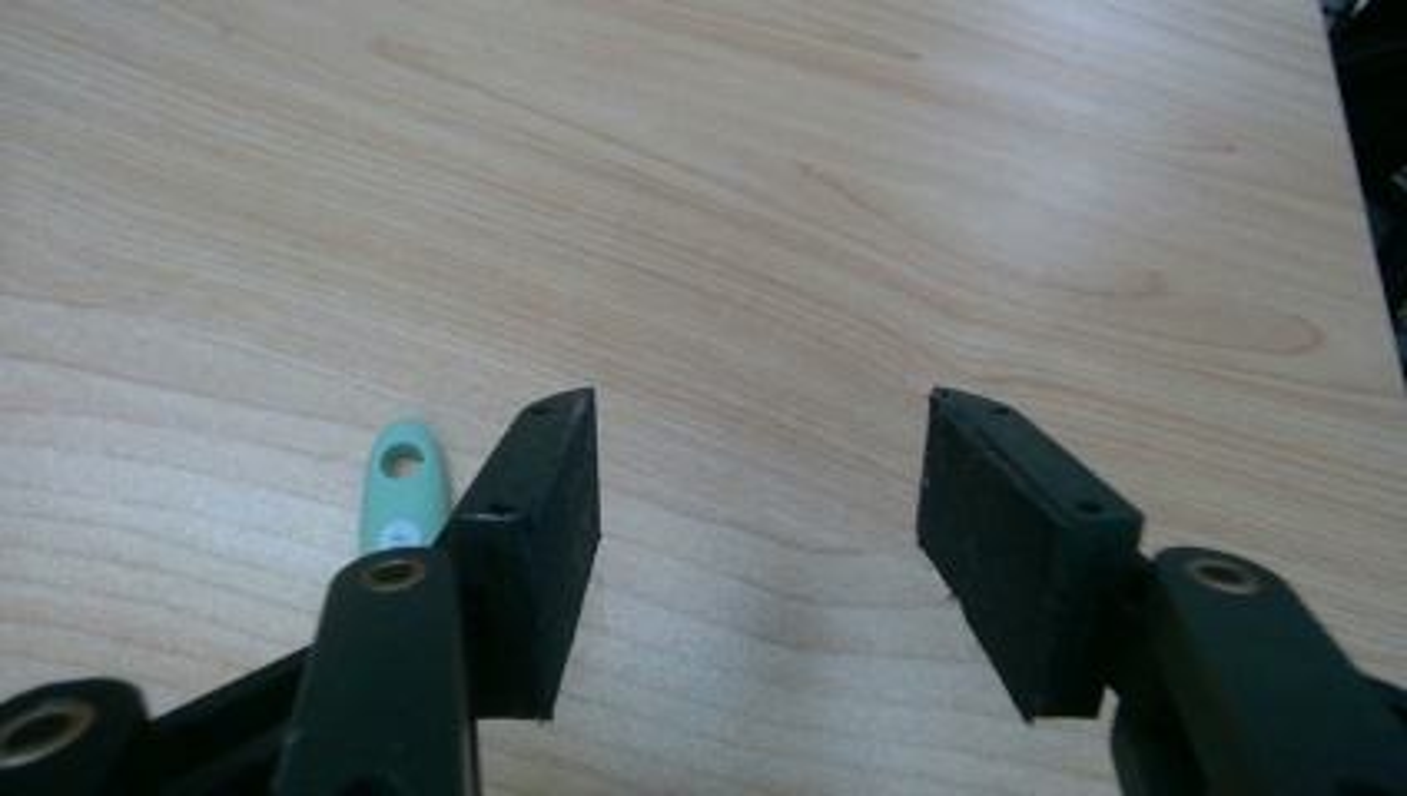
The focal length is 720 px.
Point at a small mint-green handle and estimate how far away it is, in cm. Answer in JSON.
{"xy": [406, 485], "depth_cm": 13.2}
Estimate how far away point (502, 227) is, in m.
0.167
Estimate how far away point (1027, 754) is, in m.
0.130
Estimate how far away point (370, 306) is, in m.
0.153
